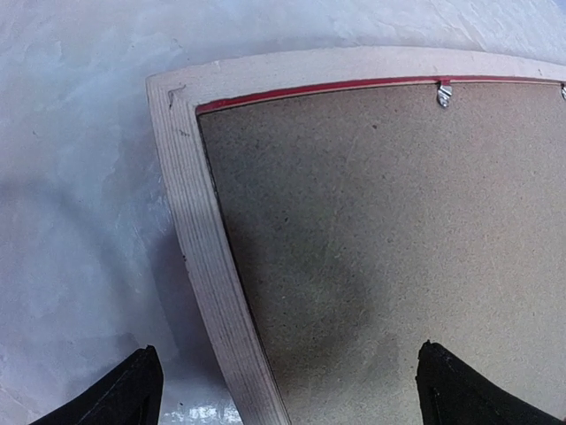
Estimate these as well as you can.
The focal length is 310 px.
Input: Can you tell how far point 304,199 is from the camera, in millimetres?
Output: 114 mm or so.
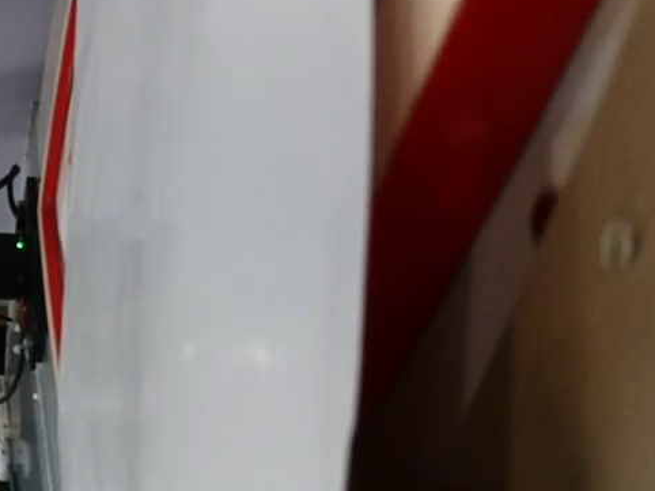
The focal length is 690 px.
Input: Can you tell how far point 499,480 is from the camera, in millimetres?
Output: 86 mm or so.
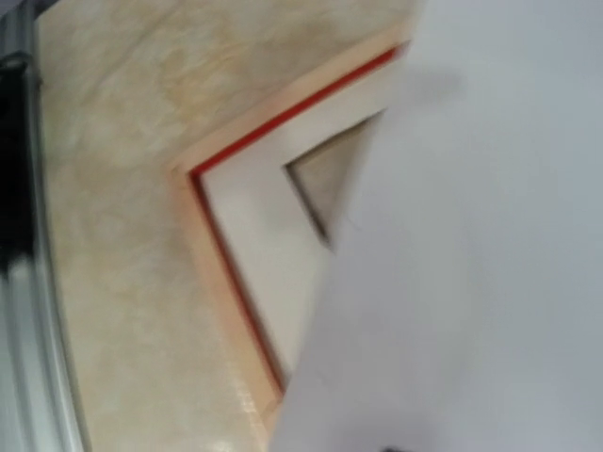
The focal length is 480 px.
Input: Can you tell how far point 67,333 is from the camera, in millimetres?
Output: 300 mm or so.
